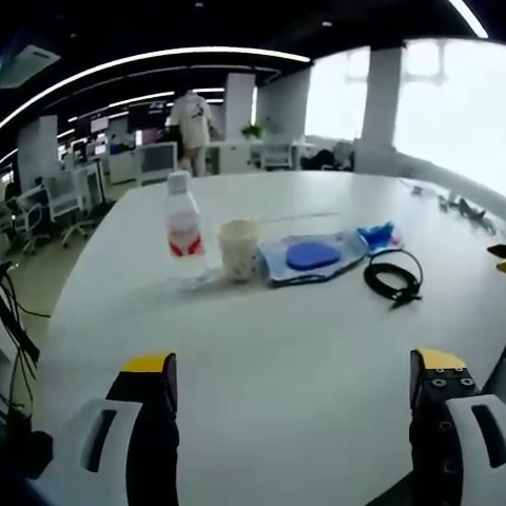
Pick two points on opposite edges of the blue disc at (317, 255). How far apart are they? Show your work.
Physical span ≈ 10.7 cm
Edge pixels: (286, 255), (341, 255)
Span in the image = 341 − 286 = 55 px
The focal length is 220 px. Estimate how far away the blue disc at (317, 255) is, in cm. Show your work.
Distance from the camera = focal length × physical span ÷ span in the image = 220 × 10.7 ÷ 55 = 42.8 cm
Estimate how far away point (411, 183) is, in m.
1.34
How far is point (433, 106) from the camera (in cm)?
168.5
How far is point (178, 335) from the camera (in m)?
0.26
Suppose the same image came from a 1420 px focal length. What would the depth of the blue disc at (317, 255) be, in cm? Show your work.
Distance from the camera = focal length × physical span ÷ span in the image = 1420 × 10.7 ÷ 55 = 276.3 cm
